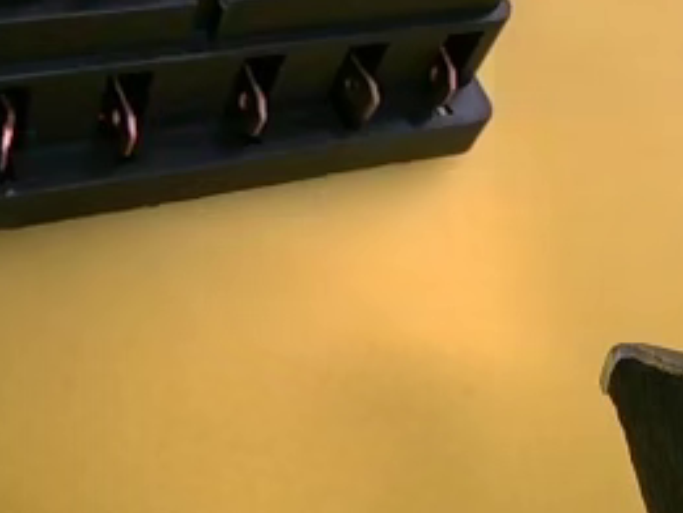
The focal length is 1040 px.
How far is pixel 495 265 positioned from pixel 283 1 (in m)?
0.048

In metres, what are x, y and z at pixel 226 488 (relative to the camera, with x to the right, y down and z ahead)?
(-0.013, 0.026, 0.113)

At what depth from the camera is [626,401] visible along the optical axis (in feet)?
0.337

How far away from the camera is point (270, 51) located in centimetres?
12.7

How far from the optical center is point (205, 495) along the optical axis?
112 mm

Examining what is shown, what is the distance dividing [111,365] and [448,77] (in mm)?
61

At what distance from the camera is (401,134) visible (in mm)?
145

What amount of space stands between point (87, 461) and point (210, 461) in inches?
0.55

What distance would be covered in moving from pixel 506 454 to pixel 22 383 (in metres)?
0.058

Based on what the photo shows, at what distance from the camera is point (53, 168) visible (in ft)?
0.397

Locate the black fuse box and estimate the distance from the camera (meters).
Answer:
(105,1), 0.112 meters

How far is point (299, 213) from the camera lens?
0.141 meters

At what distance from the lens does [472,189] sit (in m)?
0.154

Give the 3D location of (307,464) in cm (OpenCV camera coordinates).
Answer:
(-0.4, 2.4, 11.9)

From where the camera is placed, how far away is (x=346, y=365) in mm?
129

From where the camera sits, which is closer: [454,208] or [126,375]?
[126,375]
